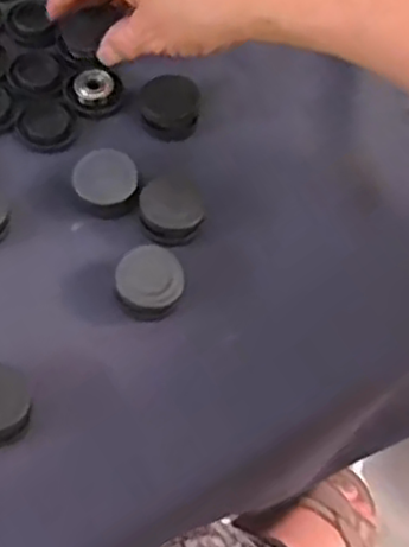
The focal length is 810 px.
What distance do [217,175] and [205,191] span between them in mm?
14

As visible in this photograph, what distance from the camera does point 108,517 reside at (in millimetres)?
373

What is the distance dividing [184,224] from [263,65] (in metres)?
0.132

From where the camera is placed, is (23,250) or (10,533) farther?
(23,250)

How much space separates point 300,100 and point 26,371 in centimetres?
21.8

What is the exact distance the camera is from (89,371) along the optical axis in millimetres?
385

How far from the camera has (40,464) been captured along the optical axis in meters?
0.369

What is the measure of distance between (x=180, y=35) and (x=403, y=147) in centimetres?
13.7

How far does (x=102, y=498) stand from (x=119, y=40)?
23.2cm

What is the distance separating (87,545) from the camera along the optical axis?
36.6cm

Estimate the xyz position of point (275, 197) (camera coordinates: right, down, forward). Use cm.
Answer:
(3.7, -4.0, 43.2)

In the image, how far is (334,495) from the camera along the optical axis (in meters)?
0.817

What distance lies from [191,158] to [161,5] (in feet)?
0.286

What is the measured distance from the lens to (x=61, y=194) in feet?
1.368

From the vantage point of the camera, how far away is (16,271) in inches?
15.62

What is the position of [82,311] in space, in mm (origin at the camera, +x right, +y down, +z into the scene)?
(-59, 18, 392)

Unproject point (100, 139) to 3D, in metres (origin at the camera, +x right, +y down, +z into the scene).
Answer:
(-0.057, -0.073, 0.437)

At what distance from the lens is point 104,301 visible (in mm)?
394

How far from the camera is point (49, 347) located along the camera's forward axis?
0.384 metres

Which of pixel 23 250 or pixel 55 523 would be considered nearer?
pixel 55 523
